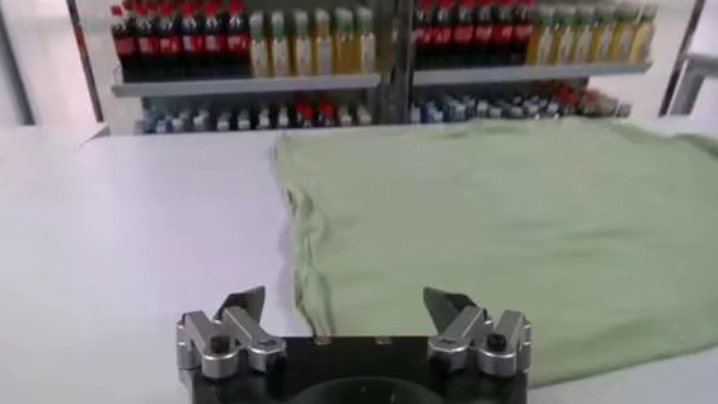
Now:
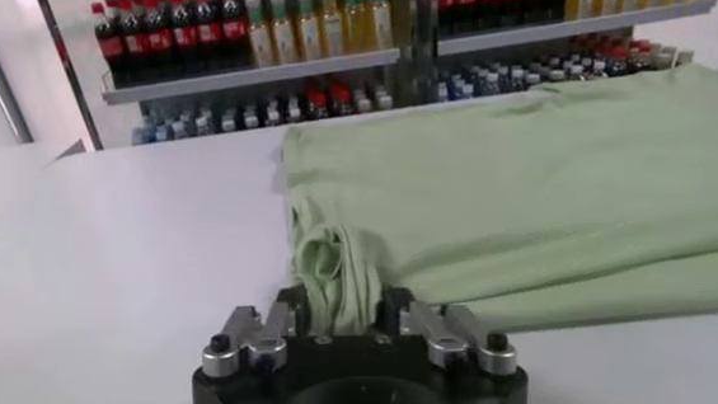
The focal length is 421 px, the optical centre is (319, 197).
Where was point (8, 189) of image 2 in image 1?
[58, 155]
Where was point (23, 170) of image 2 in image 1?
[67, 143]
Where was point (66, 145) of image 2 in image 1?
[99, 128]
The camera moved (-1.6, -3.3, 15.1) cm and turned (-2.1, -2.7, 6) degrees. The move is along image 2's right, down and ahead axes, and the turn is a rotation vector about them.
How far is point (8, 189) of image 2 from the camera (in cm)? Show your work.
In image 1: (58, 155)
Lens distortion: small
Corrected for the turn = (58, 155) rotated by (2.1, 2.7, -6) degrees = (80, 167)
Parallax in x = 80 - 8 = 72 px
Pixels from centre = 80 - 319 = -239 px
Depth = (focal length * move right - pixels from centre * move ahead) / parallax = (421 * (-1.6) - (-239) * 15.1) / 72 = (-673.6 - (-3608.9)) / 72 = 2935.3 / 72 = 40.8 cm
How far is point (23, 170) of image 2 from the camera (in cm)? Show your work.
In image 1: (67, 143)
Lens distortion: small
Corrected for the turn = (67, 143) rotated by (2.1, 2.7, -6) degrees = (87, 154)
Parallax in x = 87 - 23 = 64 px
Pixels from centre = 87 - 319 = -232 px
Depth = (focal length * move right - pixels from centre * move ahead) / parallax = (421 * (-1.6) - (-232) * 15.1) / 64 = (-673.6 - (-3503.2)) / 64 = 2829.6 / 64 = 44.2 cm
